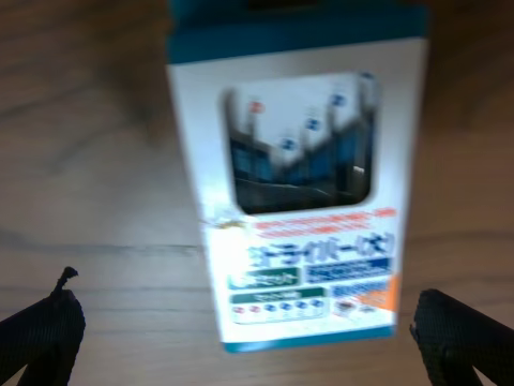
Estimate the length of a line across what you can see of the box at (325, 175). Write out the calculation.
Actual size ≈ 7.5 cm
Endpoints: (190, 175), (410, 175)
Apparent size = 410 - 190 = 220 px
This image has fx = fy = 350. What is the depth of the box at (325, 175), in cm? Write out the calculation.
Depth = focal length * actual size / apparent size = 350 * 7.5 / 220 = 11.9 cm
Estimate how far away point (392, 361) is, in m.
0.189
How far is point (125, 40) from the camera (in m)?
0.118
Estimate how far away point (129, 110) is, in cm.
12.8
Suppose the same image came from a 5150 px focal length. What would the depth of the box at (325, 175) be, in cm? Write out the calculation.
Depth = focal length * actual size / apparent size = 5150 * 7.5 / 220 = 175.6 cm
